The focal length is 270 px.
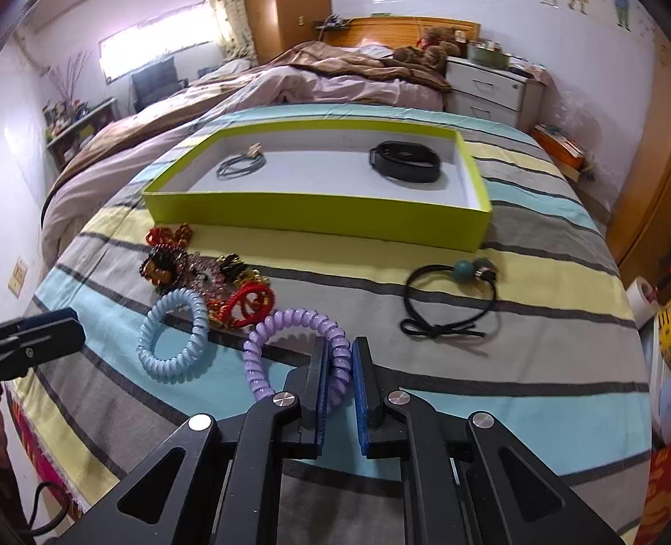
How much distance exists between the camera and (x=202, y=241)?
0.192 meters

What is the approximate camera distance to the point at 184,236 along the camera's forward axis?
19.2cm

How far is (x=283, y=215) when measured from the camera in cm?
17.7

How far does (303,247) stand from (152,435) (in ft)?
0.484

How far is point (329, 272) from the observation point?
0.534 ft

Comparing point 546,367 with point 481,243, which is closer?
point 546,367

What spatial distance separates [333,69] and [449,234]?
107.9cm

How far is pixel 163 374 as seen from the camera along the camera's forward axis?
0.386ft

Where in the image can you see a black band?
[406, 160]

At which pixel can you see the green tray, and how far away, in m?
[322, 215], 0.170 m

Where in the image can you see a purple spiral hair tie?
(269, 335)

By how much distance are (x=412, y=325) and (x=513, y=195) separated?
17.6 cm

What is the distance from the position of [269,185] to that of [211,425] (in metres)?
0.209

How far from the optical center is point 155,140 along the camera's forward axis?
1.821 ft

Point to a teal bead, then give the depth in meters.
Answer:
[463, 272], 0.146 meters

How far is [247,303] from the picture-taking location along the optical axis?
14.4cm

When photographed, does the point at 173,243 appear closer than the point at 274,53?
Yes

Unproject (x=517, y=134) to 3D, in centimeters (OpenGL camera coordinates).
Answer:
(28.8, 22.2, -32.1)

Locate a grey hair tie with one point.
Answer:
(240, 164)

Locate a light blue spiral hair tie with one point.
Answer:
(174, 330)

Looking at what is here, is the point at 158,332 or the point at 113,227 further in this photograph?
the point at 113,227

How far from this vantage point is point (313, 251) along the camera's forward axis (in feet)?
0.574

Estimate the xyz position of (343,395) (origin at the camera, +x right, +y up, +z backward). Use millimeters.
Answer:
(4, -54, -112)
